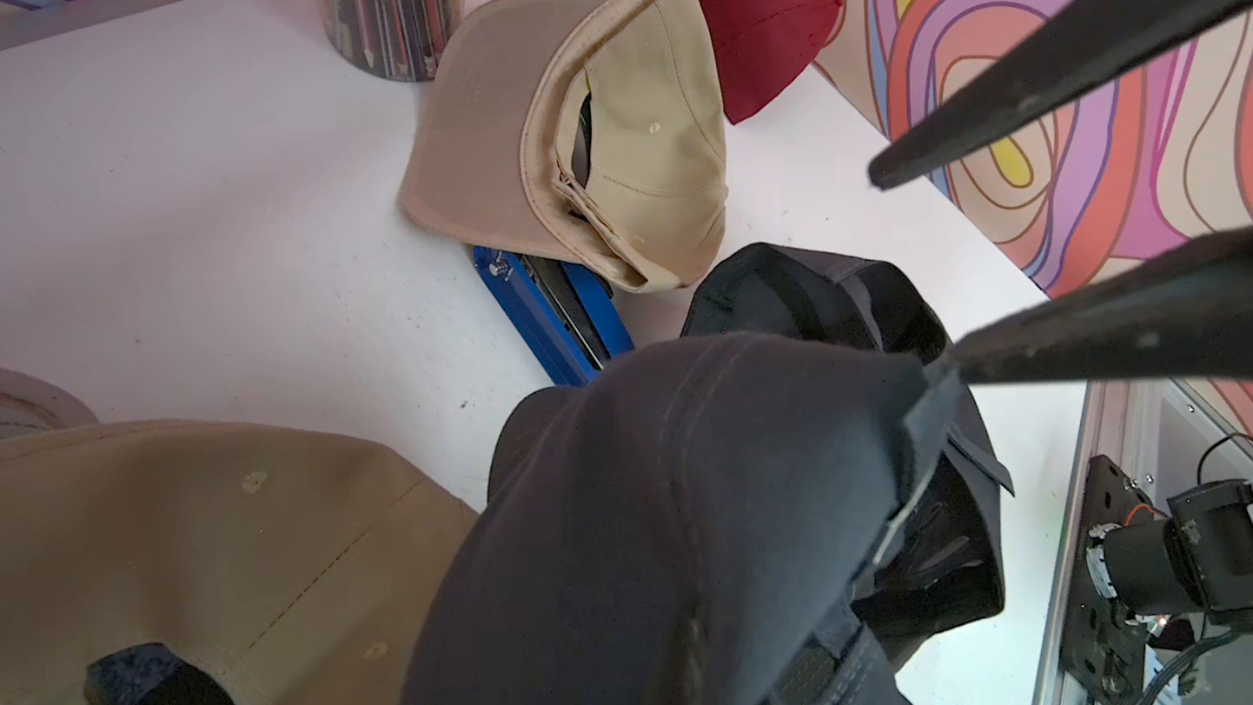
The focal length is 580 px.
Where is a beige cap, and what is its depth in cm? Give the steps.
Pixel: (549, 47)
Edges: (440, 65), (723, 146)
Size in the image = √((723 − 440)² + (146 − 65)²) = 294 px
Physical size ≈ 20.1 cm
Depth = focal length × physical size / size in the image = 580 × 20.1 / 294 = 39.7 cm
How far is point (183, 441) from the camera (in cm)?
21.5
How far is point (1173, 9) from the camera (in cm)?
6.5
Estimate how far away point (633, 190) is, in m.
0.43
